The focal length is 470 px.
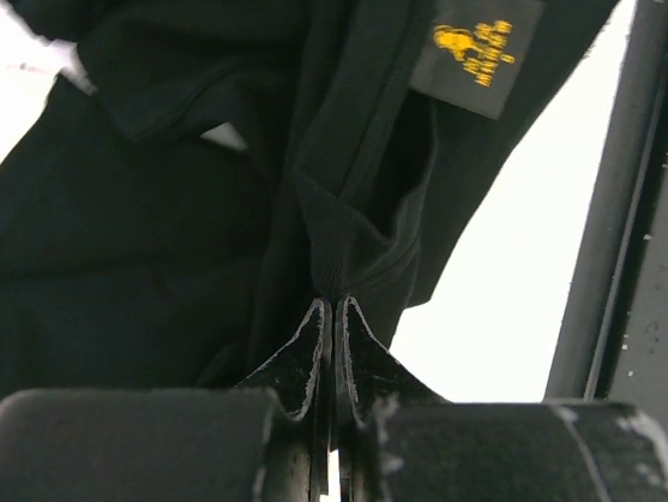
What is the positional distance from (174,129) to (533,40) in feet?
0.554

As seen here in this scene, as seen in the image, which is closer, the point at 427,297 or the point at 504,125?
the point at 504,125

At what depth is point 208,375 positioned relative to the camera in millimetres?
228

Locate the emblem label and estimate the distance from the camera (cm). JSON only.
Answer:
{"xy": [474, 48], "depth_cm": 19.3}

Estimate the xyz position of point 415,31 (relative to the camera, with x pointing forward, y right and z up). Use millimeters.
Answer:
(184, 32, 86)

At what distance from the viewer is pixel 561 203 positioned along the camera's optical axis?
25.1cm

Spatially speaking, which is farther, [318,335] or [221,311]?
[221,311]

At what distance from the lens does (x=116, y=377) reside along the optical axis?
0.755 ft

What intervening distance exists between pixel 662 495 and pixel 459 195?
200mm

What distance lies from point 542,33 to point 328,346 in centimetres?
18.9

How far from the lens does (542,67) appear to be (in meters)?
0.218

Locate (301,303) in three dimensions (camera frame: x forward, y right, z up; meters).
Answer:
(0.227, -0.016, -0.025)

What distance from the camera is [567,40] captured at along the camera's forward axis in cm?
21.8

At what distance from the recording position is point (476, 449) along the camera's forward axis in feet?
0.105

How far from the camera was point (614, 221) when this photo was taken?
25.4 centimetres

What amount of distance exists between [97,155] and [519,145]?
22.1 cm

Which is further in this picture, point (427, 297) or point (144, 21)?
point (427, 297)

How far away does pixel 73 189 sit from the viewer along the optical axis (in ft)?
0.799
